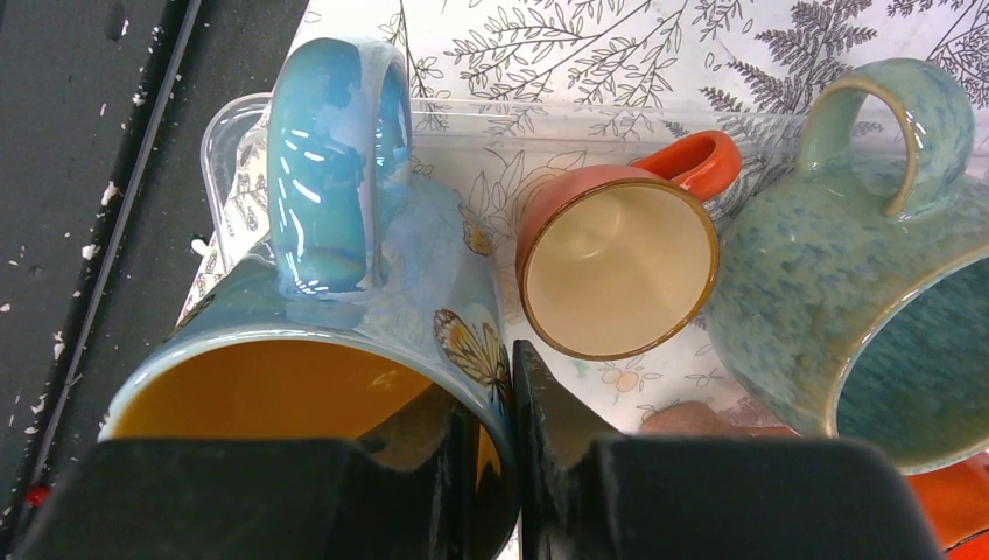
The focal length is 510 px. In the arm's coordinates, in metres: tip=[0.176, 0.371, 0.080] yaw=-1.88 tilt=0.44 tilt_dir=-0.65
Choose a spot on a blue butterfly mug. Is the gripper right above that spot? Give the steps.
Blue butterfly mug: pixel (350, 315)
Spot straight below the gripper: (471, 256)
Offset right in the image ≈ -0.032 m
Offset up in the image ≈ 0.038 m (measured in the arm's xy plane; from this camera angle, the point appears below the landing spot)
Image right, in the arm's axes = (cos(yaw), sin(yaw)) = (cos(-1.88), sin(-1.88)) = (-0.304, -0.953)
Image up, in the arm's axes = (-sin(yaw), cos(yaw)) = (0.953, -0.304)
Move = offset right · image right + offset up · image up = -0.032 · (-0.304, -0.953) + 0.038 · (0.953, -0.304) = (0.046, 0.019) m
Goal = tip + move = (0.176, 0.371) + (0.046, 0.019) = (0.222, 0.390) m
Distance to move = √(0.046² + 0.019²) = 0.050 m
Lined up (within 0.02 m)? 0.050 ≥ 0.02, so no
